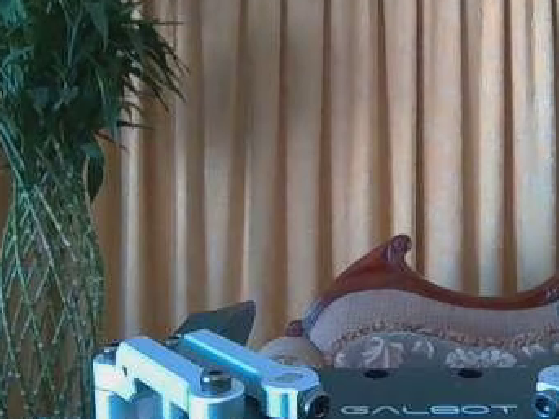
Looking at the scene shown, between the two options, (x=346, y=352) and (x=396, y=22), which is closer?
(x=346, y=352)

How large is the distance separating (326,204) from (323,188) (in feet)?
0.214

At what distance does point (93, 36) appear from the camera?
1.881 meters

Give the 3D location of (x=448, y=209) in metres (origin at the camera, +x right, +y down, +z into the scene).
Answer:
(0.650, 0.001, 2.411)

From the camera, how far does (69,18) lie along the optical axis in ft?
6.066

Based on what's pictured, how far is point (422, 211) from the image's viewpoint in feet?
8.038

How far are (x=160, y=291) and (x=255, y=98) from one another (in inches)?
33.03

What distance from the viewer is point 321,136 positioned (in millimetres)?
2514

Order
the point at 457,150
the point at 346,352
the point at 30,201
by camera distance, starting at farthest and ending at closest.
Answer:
1. the point at 457,150
2. the point at 30,201
3. the point at 346,352

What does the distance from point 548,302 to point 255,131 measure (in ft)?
4.212

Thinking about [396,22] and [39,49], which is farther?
[396,22]

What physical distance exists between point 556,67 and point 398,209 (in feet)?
2.696

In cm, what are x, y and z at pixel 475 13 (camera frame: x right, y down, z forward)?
(75.6, -76.1, 237.5)

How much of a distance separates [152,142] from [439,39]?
47.18 inches

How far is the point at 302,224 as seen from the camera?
254.9 cm

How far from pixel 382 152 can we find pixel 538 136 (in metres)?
0.605

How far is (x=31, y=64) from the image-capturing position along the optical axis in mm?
1827

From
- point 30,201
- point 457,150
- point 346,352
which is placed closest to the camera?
point 346,352

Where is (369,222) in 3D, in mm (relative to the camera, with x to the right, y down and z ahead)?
(350, 50, 2482)

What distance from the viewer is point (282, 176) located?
2.553 meters

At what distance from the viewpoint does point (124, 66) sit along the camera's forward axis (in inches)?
76.71

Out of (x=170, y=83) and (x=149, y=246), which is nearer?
(x=170, y=83)

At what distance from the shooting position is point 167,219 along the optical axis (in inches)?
103.00
